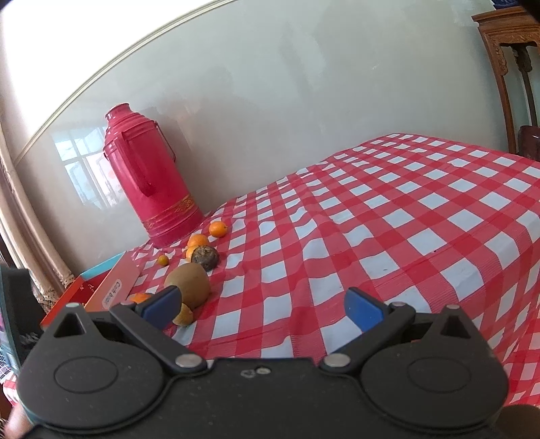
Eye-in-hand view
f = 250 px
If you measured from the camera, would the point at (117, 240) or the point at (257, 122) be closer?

The point at (257, 122)

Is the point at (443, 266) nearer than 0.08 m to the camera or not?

No

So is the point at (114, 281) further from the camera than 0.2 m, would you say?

Yes

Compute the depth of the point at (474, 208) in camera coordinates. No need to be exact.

0.20 m

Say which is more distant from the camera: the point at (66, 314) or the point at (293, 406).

The point at (66, 314)

